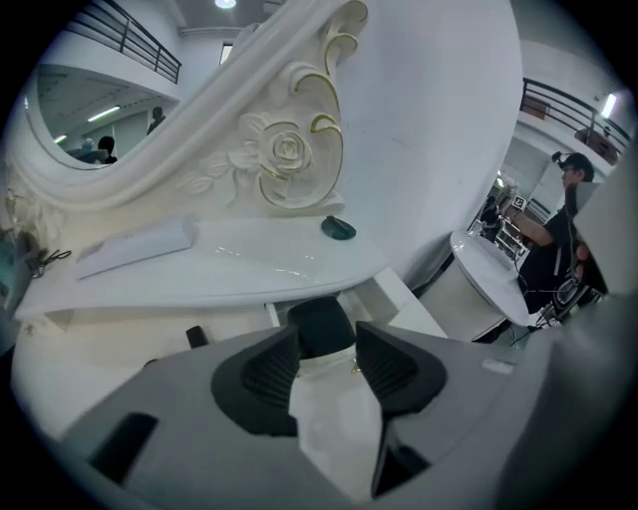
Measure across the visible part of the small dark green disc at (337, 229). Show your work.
Real size ≈ 5.3 cm
Edge pixels: (322, 222), (353, 237)
Size in the image = √((353 − 322)² + (237 − 222)²) = 34 px
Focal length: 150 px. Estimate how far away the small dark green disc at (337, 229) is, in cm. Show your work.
Depth = focal length × real size / size in the image = 150 × 5.3 / 34 = 23.4 cm
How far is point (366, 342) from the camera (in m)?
0.080
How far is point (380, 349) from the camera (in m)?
0.066
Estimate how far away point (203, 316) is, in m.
0.168
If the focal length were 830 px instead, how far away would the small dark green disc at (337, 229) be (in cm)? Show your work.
Depth = focal length × real size / size in the image = 830 × 5.3 / 34 = 129.4 cm
